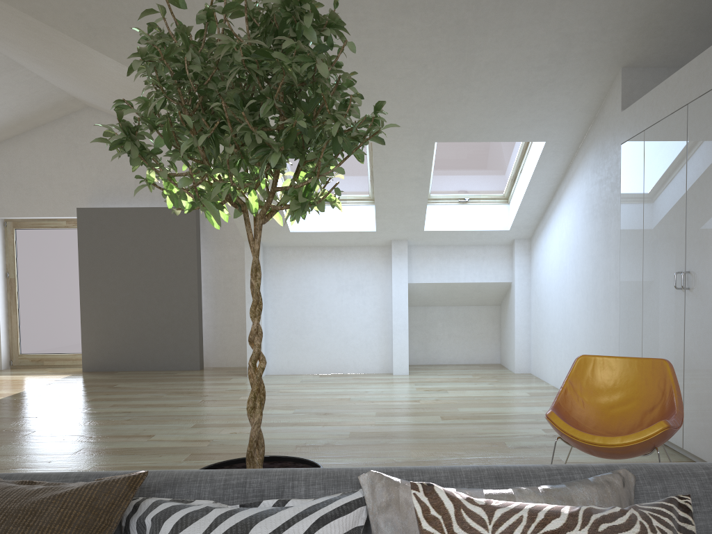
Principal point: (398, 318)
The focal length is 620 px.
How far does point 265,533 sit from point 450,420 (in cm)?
403

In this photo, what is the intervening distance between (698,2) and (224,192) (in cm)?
411

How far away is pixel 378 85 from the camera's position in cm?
505

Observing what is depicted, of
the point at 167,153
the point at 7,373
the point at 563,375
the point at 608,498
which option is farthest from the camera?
the point at 7,373

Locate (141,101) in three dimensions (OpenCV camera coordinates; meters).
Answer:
(-0.78, -0.65, 1.86)

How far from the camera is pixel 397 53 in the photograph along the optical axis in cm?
472

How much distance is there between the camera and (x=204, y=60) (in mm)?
1802

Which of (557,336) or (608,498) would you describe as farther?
(557,336)

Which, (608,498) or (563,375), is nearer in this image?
(608,498)

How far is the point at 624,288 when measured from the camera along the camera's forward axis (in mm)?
4888

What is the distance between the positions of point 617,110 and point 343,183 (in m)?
3.30

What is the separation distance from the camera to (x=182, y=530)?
1258mm

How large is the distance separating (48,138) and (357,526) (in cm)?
923

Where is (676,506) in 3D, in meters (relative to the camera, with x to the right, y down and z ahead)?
(0.55, 0.37, 1.21)

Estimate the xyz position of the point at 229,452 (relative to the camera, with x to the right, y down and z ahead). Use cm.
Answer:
(-117, 92, 425)

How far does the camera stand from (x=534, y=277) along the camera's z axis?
7.68m

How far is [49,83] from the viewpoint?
25.1 ft

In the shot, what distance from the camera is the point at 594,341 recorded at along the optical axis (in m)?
5.58

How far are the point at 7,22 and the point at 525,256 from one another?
5.77m

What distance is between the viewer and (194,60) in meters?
1.66

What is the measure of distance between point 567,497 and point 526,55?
4.25m

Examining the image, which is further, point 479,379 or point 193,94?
point 479,379

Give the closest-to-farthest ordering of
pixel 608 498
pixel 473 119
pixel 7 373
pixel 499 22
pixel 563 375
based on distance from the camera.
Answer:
pixel 608 498
pixel 499 22
pixel 473 119
pixel 563 375
pixel 7 373
